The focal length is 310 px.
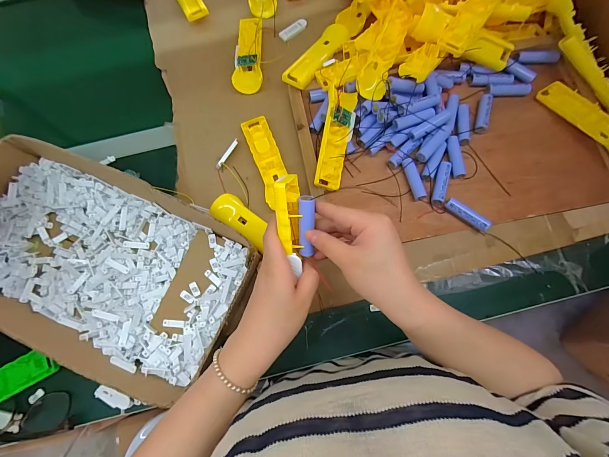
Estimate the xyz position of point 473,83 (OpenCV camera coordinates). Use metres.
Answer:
(0.279, -0.240, 0.505)

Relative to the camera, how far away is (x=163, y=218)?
0.475 metres

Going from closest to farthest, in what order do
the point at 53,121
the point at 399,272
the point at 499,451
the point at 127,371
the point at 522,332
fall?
the point at 499,451, the point at 399,272, the point at 127,371, the point at 53,121, the point at 522,332

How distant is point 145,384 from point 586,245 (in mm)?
643

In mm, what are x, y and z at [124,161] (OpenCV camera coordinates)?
(-310, -115, 526)

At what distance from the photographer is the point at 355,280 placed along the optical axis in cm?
29.3

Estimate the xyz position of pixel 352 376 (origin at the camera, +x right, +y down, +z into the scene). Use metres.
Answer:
(0.046, 0.141, 0.292)

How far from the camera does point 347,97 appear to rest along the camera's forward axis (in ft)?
1.558

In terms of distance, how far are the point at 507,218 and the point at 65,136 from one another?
46.01 inches

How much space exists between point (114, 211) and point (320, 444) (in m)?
0.440

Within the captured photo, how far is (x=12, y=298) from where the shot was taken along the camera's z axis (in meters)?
0.443

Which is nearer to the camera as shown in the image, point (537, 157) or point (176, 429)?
point (176, 429)

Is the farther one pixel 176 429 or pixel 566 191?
pixel 566 191

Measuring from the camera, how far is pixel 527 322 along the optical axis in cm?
109.9

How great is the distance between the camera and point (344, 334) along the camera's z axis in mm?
459

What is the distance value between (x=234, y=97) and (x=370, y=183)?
0.291 metres

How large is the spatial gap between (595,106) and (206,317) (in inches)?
25.53

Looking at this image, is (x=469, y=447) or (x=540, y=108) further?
(x=540, y=108)

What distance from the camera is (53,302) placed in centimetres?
45.1

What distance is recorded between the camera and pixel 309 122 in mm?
494

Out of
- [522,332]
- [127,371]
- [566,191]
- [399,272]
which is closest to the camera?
[399,272]

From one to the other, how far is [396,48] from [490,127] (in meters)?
0.195

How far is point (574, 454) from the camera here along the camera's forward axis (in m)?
0.191
